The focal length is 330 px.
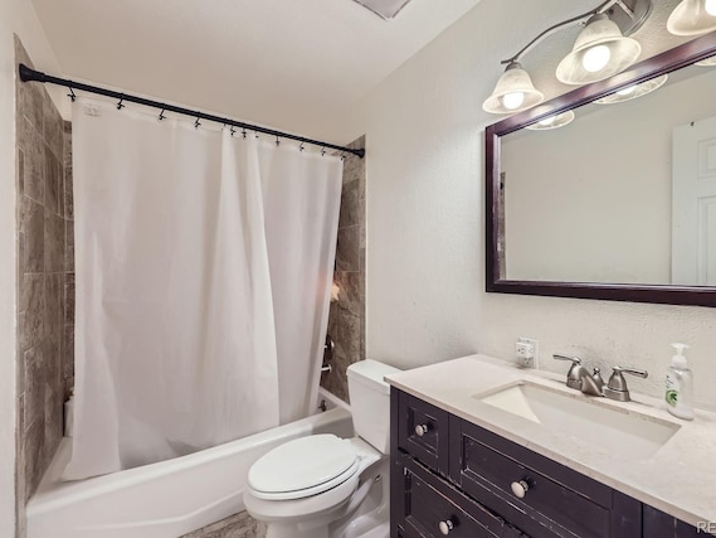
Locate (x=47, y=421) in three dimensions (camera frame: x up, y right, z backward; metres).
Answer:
(-0.68, -1.39, -1.56)

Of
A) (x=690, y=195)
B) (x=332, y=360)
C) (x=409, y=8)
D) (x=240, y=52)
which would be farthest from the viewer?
(x=332, y=360)

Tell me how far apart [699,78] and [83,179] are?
6.98 feet

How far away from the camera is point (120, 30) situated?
155 centimetres

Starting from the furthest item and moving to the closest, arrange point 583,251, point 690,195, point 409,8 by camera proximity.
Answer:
point 409,8
point 583,251
point 690,195

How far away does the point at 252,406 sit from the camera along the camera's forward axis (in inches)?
71.1

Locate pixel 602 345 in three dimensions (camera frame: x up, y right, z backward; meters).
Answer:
(-0.24, 0.76, -0.98)

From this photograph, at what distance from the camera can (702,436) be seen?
67 centimetres

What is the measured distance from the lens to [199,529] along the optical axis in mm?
1523

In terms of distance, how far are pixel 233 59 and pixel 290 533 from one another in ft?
7.08

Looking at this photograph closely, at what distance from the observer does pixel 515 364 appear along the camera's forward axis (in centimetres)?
120

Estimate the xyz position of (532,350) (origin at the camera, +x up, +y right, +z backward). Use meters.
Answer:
(-0.29, 0.63, -1.15)

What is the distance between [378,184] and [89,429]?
1.79m

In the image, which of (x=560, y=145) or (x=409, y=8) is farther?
(x=409, y=8)

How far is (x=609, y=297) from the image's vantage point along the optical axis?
3.07 feet

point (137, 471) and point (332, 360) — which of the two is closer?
point (137, 471)

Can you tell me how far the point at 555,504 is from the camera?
642 millimetres

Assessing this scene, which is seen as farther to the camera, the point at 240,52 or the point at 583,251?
the point at 240,52

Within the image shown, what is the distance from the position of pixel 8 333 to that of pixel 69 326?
94cm

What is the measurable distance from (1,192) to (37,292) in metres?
0.49

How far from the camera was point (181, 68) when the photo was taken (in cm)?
182

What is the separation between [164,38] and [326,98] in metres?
0.86

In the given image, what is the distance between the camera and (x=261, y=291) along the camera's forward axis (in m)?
1.79
